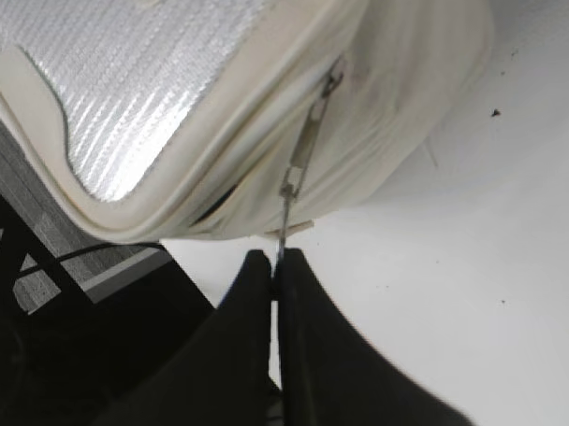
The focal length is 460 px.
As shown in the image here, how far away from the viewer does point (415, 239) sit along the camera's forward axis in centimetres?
23.1

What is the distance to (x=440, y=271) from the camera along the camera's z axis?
22.6cm

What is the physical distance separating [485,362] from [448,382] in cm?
2.1

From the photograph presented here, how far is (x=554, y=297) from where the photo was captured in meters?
0.205

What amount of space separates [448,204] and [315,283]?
14.3 centimetres

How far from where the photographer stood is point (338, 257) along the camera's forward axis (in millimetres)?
250

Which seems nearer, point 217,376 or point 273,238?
point 217,376

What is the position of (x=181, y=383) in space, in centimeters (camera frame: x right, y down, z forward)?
(-1.5, 2.5, 6.8)

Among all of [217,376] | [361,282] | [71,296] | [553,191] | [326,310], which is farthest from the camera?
[71,296]

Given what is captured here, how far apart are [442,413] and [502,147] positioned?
179 mm

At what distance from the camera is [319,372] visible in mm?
70

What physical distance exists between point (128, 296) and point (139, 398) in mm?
518

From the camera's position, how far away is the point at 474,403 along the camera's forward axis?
22.4cm

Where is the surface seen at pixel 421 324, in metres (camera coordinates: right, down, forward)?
(0.068, 0.055, 0.232)

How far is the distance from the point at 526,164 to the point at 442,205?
0.040 m

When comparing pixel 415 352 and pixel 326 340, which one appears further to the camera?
pixel 415 352

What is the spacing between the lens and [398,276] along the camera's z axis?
0.774 ft

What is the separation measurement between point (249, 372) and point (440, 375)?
0.616 ft

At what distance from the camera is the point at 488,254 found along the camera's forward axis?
216 millimetres

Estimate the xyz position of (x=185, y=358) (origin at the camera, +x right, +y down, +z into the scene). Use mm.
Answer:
(-16, 23, 75)

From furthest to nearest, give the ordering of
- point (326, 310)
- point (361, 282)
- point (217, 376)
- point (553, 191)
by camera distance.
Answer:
point (361, 282), point (553, 191), point (326, 310), point (217, 376)

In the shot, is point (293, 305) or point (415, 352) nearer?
point (293, 305)

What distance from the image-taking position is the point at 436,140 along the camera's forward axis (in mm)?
222
